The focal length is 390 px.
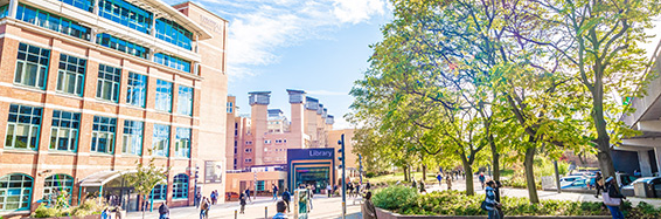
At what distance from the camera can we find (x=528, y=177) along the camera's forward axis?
14.1 m

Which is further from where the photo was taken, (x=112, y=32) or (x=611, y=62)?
(x=112, y=32)

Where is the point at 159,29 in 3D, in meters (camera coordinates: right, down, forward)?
(-15.23, -7.16, 36.86)

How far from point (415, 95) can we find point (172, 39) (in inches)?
1134

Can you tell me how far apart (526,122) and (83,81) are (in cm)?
2909

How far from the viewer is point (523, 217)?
11.1 metres

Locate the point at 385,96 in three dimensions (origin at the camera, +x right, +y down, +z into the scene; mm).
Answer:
(2770, -622, 18735)

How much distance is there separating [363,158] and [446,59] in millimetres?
31204

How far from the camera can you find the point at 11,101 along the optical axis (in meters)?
24.6

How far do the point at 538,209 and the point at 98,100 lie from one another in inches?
1167

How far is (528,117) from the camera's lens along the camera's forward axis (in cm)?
1245

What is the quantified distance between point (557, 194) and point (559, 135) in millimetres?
14695

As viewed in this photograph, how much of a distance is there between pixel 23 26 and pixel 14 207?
10724mm

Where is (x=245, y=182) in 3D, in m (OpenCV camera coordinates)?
(-12.05, 10.58, 58.06)

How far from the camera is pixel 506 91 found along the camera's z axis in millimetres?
11913

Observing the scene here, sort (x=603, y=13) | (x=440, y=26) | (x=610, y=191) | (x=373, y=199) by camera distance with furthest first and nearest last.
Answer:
(x=373, y=199)
(x=440, y=26)
(x=603, y=13)
(x=610, y=191)

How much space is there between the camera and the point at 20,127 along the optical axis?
25.1 metres

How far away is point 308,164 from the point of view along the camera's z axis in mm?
54718

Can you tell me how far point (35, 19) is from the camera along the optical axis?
2688cm

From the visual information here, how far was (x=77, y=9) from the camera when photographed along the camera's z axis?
1160 inches

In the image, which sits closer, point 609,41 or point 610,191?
point 610,191

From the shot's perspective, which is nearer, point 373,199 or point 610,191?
point 610,191

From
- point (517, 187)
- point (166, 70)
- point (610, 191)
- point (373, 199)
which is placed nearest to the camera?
point (610, 191)
